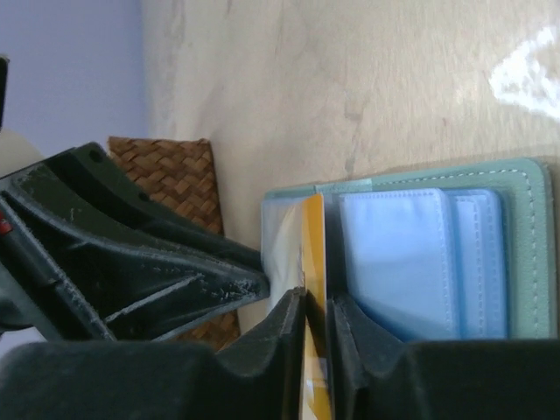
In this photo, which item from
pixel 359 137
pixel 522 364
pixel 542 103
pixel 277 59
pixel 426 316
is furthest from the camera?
pixel 277 59

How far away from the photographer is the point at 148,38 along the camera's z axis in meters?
0.66

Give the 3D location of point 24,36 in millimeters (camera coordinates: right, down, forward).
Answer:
(-443, -304, 715)

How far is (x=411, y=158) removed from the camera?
4.61 inches

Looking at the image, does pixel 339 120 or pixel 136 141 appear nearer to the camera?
pixel 339 120

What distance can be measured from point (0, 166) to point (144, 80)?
0.59 meters

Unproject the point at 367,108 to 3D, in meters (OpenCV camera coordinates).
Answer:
(0.032, -0.037, 0.136)

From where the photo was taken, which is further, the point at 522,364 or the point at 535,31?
the point at 535,31

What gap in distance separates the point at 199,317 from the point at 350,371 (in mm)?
139

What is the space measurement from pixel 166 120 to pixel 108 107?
0.31 metres

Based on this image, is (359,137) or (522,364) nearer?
(522,364)

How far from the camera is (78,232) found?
17.6 cm

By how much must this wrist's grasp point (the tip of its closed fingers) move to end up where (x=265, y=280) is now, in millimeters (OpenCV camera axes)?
(-21, -2, 49)

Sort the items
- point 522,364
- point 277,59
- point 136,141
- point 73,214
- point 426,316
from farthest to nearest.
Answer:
1. point 136,141
2. point 277,59
3. point 73,214
4. point 426,316
5. point 522,364

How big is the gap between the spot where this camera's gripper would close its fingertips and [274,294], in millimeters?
50

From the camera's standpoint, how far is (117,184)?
21.3cm

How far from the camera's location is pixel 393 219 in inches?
4.43

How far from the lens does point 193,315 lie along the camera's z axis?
0.20 meters

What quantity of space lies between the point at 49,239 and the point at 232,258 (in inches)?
3.22

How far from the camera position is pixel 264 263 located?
7.97 inches

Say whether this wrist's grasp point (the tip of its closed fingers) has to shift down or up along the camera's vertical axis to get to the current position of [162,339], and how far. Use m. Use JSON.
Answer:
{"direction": "down", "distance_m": 0.027}

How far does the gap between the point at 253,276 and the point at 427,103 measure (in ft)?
0.39

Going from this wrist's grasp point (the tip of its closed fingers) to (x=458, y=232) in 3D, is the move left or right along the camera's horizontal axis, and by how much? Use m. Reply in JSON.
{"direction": "right", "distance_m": 0.031}

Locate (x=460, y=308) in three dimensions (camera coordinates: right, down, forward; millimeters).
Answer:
(46, 25, 92)

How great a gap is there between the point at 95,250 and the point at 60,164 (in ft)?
0.17

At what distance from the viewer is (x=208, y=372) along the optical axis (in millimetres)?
37

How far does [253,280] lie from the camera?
0.628 ft
